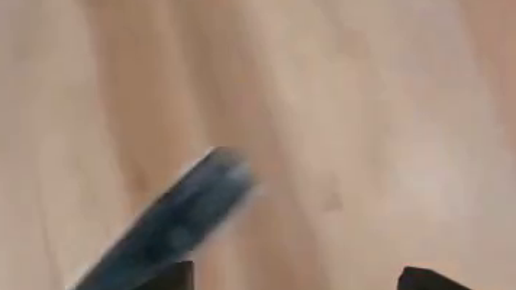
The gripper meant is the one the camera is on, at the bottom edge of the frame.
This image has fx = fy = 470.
Prompt: tool tip to the slim dark sachet at (150, 241), distance please
(Unit: m)
Response: 0.132

